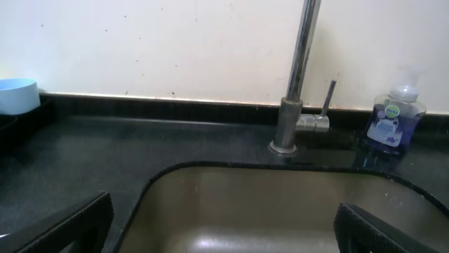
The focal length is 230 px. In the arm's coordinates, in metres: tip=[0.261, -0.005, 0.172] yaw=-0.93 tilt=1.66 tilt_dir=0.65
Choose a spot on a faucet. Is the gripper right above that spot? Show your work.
Faucet: at (298, 84)
Going straight down, the gripper lands: below the image
Error right in the image ~ 0.092 m
Error up in the image ~ 0.268 m
Image right, in the arm's axes = (cos(yaw), sin(yaw)) = (cos(-0.93), sin(-0.93)) = (0.598, -0.802)
Image up, in the arm's axes = (-sin(yaw), cos(yaw)) = (0.802, 0.598)
Move = error right * image right + error up * image up = 0.092 * (0.598, -0.802) + 0.268 * (0.802, 0.598) = (0.270, 0.086) m
New position = tip + move = (0.261, -0.005) + (0.270, 0.086) = (0.531, 0.081) m
Distance to move = sqrt(0.270**2 + 0.086**2) = 0.283 m
Lined up (within 0.02 m)? 0.283 >= 0.02, so no
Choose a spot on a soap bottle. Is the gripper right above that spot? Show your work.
Soap bottle: at (394, 119)
Going straight down, the gripper lands: below the image
Error right in the image ~ 0.269 m
Error up in the image ~ 0.290 m
Image right, in the arm's axes = (cos(yaw), sin(yaw)) = (cos(-0.93), sin(-0.93)) = (0.598, -0.802)
Image up, in the arm's axes = (-sin(yaw), cos(yaw)) = (0.802, 0.598)
Move = error right * image right + error up * image up = 0.269 * (0.598, -0.802) + 0.290 * (0.802, 0.598) = (0.393, -0.042) m
New position = tip + move = (0.261, -0.005) + (0.393, -0.042) = (0.654, -0.047) m
Distance to move = sqrt(0.393**2 + (-0.042)**2) = 0.395 m
Lined up (within 0.02 m)? 0.395 >= 0.02, so no
